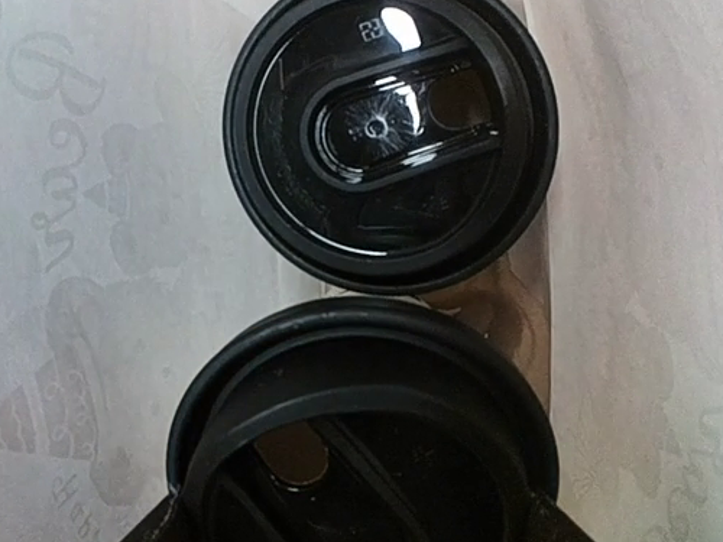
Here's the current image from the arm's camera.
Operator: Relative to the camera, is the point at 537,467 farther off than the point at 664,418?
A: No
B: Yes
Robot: A
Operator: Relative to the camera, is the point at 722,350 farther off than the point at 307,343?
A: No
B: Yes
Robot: B
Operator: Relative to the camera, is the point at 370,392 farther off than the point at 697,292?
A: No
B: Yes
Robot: A
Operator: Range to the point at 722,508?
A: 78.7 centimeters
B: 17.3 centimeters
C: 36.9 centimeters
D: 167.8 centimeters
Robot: B
